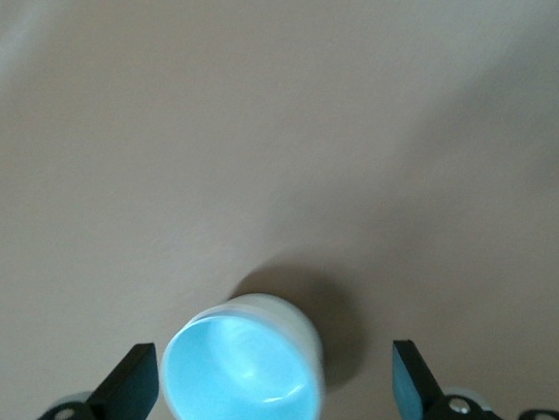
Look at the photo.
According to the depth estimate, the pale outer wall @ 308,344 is 27.6 cm from the camera.
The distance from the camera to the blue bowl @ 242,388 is 31.3 cm.
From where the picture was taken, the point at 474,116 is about 24.9 cm away.
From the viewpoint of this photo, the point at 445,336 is 28.8 cm away.
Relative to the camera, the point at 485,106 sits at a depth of 24.6 cm.
